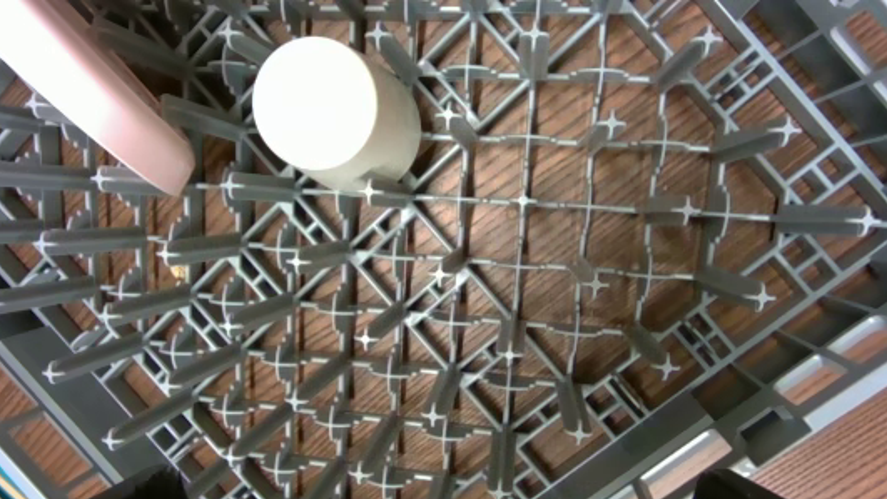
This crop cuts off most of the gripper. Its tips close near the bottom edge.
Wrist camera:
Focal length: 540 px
Checking alignment with the white cup at (336, 117): does the arm go left or right?
Left
remaining TCP advance to the white cup at (336, 117)?
17.8 cm
